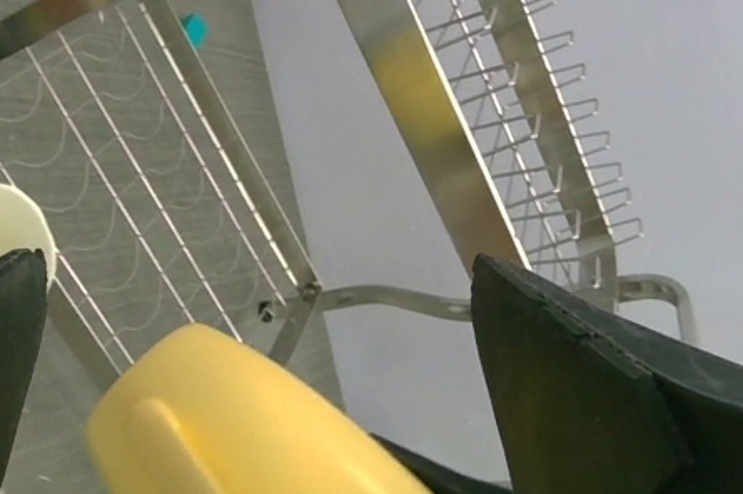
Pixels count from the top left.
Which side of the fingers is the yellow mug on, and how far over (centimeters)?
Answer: Left: 0.1 centimeters
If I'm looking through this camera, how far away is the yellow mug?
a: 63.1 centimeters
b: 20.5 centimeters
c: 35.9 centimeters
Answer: b
